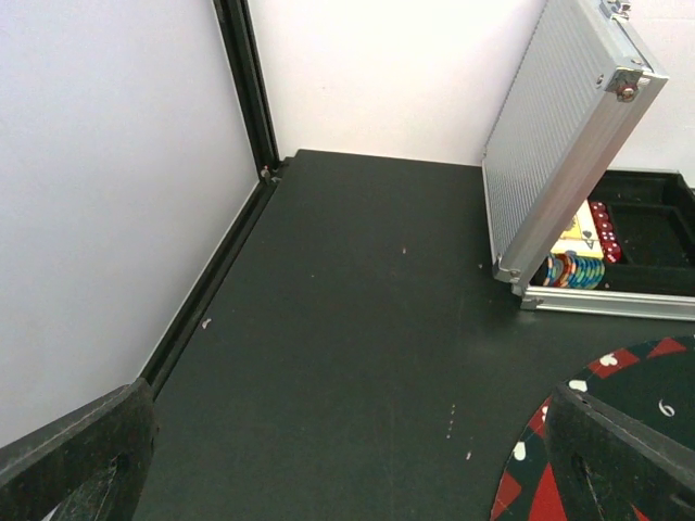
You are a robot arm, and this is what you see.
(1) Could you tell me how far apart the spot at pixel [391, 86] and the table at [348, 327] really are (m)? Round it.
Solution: 0.31 m
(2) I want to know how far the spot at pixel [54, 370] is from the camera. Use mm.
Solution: 348 mm
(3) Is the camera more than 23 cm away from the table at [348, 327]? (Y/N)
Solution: Y
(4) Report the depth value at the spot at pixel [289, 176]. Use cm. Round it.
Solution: 60 cm
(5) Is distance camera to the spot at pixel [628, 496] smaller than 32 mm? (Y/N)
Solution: N
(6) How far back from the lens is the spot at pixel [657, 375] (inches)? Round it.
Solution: 15 in
